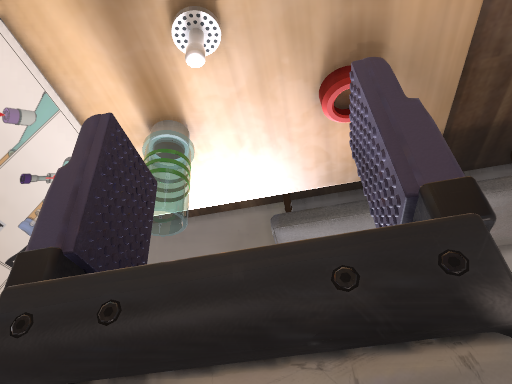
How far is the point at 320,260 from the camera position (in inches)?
2.57

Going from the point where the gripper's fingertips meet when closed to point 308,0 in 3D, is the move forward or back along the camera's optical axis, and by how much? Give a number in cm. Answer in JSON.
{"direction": "forward", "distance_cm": 15.6}

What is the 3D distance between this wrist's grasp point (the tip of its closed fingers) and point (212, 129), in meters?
0.260

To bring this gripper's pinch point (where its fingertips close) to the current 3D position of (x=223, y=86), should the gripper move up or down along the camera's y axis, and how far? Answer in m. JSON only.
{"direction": "up", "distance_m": 0.077}

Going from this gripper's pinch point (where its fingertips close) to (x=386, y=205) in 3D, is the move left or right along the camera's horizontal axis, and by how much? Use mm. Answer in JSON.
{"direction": "right", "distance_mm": 40}

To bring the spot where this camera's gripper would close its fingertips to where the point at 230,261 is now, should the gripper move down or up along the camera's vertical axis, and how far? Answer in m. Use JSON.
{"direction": "down", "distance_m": 0.035}

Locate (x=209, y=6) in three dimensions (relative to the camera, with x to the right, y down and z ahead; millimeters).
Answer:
(-36, -144, 284)

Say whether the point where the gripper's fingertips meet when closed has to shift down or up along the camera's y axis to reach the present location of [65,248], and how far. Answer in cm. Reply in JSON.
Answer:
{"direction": "down", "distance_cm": 3.5}

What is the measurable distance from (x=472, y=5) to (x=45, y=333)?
0.362 metres

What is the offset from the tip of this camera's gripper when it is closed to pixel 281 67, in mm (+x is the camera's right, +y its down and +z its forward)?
(29, -91, 201)

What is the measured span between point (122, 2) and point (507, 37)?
1402 millimetres

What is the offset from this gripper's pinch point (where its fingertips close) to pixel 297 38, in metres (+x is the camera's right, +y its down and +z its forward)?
(0.041, -0.108, 0.180)

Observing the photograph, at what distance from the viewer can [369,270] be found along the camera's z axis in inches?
2.46

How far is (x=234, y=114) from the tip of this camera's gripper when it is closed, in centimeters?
24.7

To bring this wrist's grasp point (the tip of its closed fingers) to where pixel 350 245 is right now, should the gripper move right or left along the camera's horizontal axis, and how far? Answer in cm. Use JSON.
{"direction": "right", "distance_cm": 2.3}

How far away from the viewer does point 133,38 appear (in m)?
0.299

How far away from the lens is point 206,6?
0.930 ft

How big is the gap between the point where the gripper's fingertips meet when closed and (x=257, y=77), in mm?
224

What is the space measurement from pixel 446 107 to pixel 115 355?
0.407 m

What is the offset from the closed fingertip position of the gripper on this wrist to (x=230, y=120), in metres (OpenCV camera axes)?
(-0.021, -0.051, 0.245)
